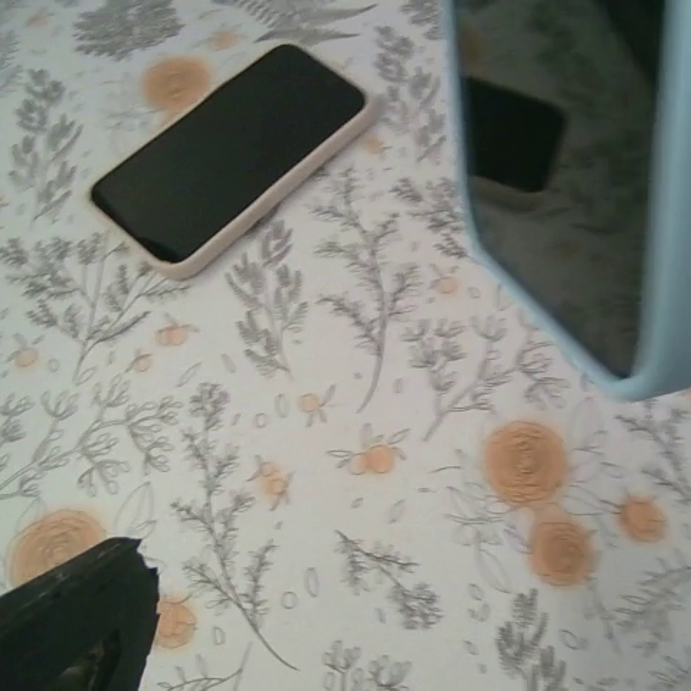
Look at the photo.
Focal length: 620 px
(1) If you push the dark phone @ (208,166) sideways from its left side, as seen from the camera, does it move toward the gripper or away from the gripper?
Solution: toward the gripper
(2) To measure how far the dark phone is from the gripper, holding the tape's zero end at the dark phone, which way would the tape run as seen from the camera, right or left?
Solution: right
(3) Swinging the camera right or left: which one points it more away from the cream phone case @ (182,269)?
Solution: right
